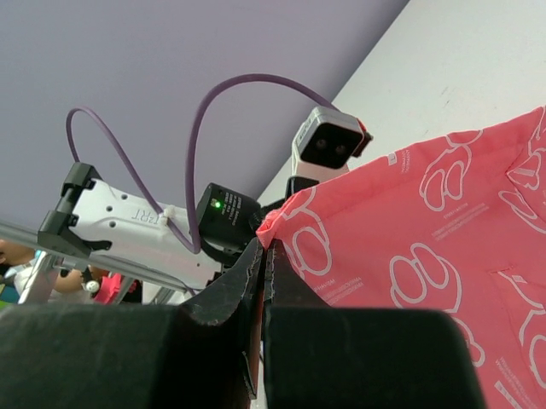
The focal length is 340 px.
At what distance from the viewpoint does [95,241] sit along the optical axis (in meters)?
0.370

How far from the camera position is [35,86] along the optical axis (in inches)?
25.28

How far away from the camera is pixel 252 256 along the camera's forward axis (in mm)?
116

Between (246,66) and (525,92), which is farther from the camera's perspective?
(246,66)

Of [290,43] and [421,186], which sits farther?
[290,43]

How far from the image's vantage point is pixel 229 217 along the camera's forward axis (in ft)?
0.982

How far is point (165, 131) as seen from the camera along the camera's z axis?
75.8cm

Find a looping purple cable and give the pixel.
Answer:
[194,136]

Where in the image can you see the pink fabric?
[426,273]

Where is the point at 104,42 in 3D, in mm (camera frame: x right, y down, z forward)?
(-336, -308, 636)

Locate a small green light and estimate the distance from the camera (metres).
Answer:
(217, 204), 0.297 metres

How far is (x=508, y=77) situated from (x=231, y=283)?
21.18 inches

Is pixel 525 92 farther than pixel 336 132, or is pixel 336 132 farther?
pixel 525 92

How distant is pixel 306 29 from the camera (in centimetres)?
73.8

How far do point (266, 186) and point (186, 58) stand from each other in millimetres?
371

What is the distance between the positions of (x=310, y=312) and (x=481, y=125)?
0.529m

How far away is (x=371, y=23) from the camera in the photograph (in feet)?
2.526

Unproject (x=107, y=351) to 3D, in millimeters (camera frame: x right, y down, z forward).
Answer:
(-16, 14, 31)

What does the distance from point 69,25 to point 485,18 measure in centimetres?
72.3

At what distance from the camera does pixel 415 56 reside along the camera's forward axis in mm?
631
